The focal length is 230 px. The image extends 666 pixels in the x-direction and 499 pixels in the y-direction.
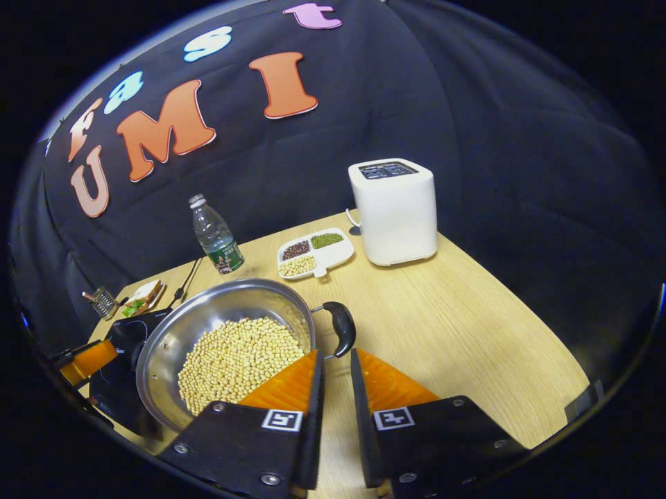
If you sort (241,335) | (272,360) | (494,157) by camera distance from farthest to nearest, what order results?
(494,157) > (241,335) > (272,360)

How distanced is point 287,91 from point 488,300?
713 millimetres

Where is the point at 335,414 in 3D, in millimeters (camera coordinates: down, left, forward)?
(188, -2, 165)

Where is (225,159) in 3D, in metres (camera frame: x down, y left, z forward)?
(-0.297, 0.308, 0.536)

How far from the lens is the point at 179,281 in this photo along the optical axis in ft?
1.68

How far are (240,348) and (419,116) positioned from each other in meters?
0.79

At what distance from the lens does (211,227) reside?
332 millimetres

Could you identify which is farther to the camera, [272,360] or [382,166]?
[382,166]

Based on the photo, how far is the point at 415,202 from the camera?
0.29m

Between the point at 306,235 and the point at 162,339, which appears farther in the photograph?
the point at 306,235

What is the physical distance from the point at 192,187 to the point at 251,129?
26.1 cm

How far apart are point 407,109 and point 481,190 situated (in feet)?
1.22

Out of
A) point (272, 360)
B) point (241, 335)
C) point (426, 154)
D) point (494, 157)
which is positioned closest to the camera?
point (272, 360)

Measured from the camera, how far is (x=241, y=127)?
498mm

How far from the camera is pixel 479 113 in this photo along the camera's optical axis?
441mm

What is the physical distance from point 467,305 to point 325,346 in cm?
19.4

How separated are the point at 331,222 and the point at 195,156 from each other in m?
0.47

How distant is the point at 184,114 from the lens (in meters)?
0.42

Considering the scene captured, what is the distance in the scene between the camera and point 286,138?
0.54 m

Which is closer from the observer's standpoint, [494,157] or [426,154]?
[494,157]

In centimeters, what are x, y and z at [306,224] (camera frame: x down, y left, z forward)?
(-7.7, 7.4, 60.6)

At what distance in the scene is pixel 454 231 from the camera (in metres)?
0.73

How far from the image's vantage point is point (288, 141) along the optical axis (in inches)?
21.59
